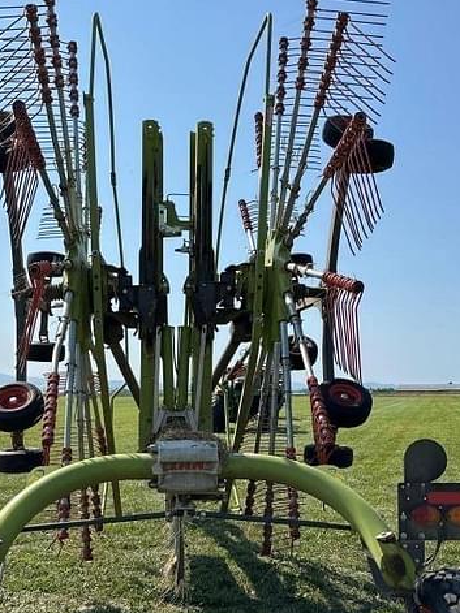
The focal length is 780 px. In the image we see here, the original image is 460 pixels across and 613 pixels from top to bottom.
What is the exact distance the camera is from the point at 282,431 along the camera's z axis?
12.6m

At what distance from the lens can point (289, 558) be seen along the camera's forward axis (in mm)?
7689

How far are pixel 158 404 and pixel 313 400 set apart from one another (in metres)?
1.35

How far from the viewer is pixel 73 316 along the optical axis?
18.5ft

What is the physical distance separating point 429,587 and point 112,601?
314 centimetres

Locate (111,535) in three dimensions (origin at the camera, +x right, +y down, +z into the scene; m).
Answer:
(-1.34, 2.58, 8.58)

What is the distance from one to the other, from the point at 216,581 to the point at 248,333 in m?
2.29

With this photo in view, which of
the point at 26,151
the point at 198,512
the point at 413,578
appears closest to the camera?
the point at 413,578

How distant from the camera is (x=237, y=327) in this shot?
6.37 meters

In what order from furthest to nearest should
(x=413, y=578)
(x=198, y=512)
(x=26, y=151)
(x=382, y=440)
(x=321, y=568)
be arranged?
(x=382, y=440), (x=321, y=568), (x=26, y=151), (x=198, y=512), (x=413, y=578)

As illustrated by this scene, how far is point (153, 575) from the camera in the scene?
6.87 metres

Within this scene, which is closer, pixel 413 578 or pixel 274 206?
pixel 413 578

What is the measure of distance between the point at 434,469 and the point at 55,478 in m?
1.96

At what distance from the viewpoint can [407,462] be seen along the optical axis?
12.8 feet

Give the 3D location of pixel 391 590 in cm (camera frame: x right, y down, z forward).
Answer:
(78, 136, 367)

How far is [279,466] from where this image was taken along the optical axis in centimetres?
438

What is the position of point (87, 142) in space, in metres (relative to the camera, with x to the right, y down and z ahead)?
(-1.01, -1.15, 5.65)

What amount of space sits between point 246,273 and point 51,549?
12.5ft

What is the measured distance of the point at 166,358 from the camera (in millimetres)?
5901

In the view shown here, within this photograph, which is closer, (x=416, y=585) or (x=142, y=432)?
(x=416, y=585)

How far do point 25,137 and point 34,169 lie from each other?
0.78 feet

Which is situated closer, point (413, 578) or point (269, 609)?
point (413, 578)

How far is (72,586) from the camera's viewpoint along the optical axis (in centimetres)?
645
